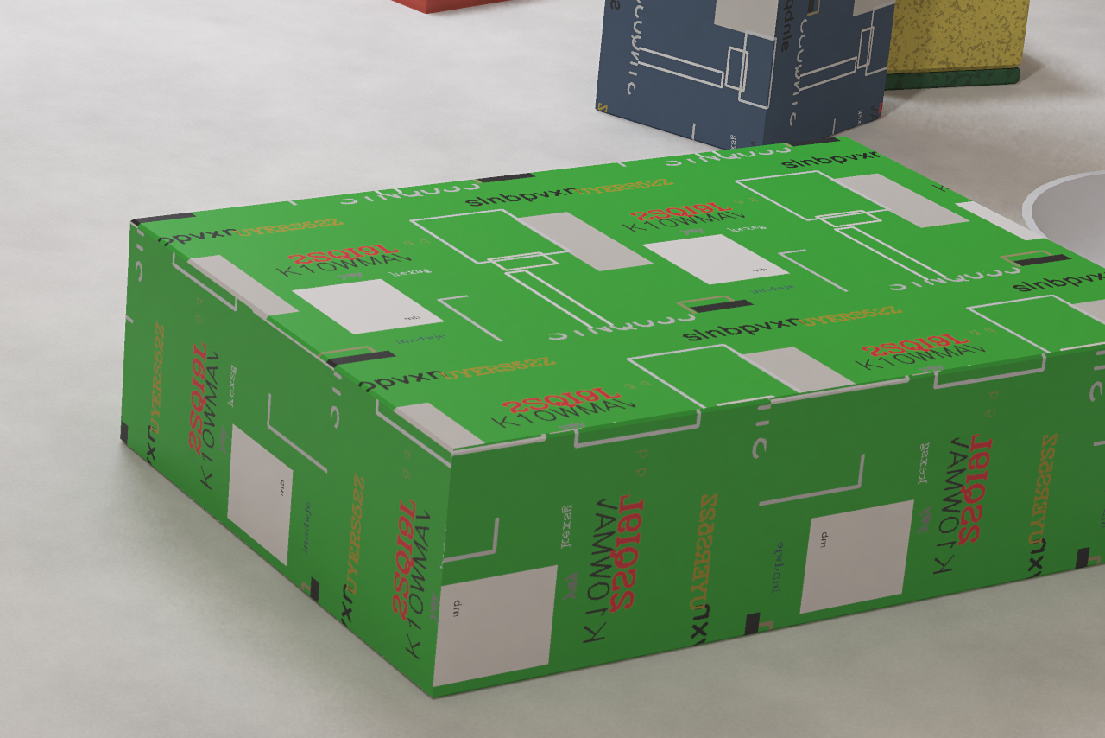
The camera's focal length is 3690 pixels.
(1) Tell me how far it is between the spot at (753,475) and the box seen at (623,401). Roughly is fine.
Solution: Looks like 39 mm.
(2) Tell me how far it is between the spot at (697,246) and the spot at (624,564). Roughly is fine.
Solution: Looks like 132 mm.
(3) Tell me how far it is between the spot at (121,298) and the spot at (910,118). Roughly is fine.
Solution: Looks like 354 mm.
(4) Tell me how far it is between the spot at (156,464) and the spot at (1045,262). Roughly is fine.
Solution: Looks like 243 mm.
